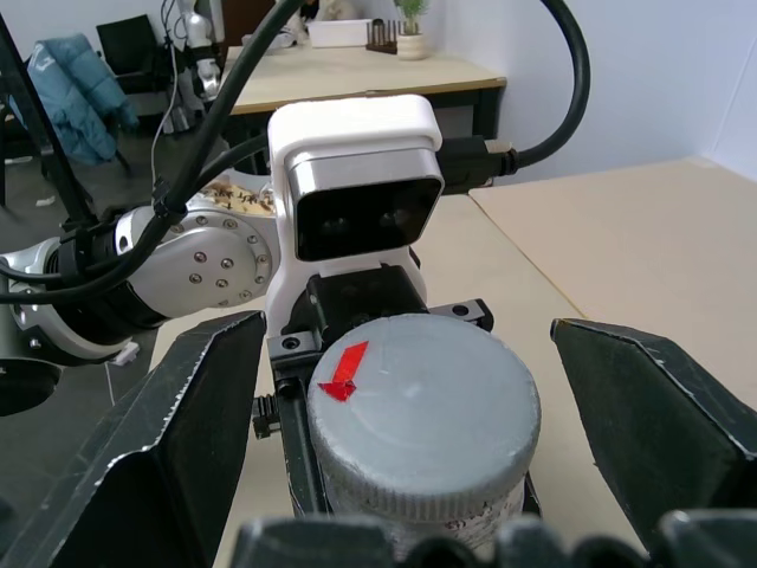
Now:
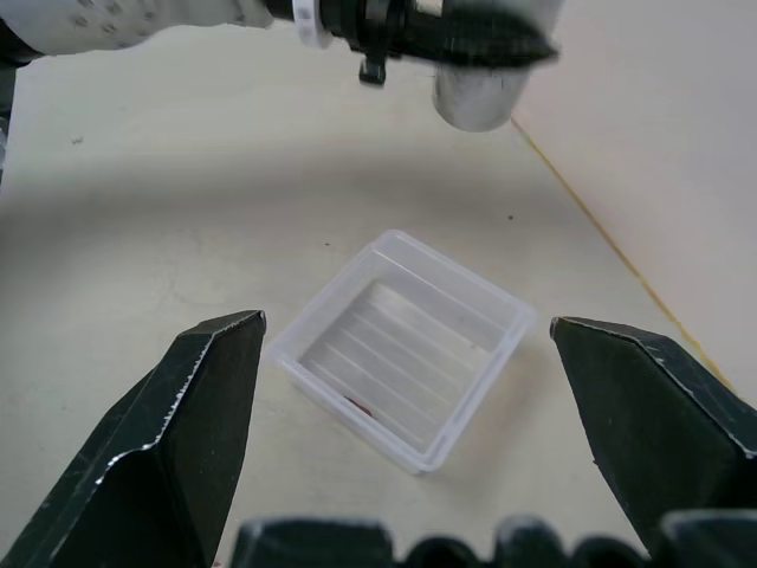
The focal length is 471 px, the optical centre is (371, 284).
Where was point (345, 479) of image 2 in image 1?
out of view
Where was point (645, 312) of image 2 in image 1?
out of view
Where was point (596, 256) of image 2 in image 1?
out of view
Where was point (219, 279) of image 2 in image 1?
out of view
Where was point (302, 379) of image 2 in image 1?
out of view
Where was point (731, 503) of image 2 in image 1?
on the gripper
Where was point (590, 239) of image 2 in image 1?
out of view
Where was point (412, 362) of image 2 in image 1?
out of view
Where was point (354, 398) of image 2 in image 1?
out of view
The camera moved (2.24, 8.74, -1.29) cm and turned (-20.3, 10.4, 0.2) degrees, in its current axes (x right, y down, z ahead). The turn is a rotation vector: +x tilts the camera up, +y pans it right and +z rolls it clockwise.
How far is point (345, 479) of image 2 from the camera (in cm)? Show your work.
Same point in image 1: out of view, so can't triangulate
Estimated depth ~ 23.1 cm
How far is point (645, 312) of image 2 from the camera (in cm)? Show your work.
Same point in image 1: out of view, so can't triangulate
Estimated depth ~ 30.0 cm
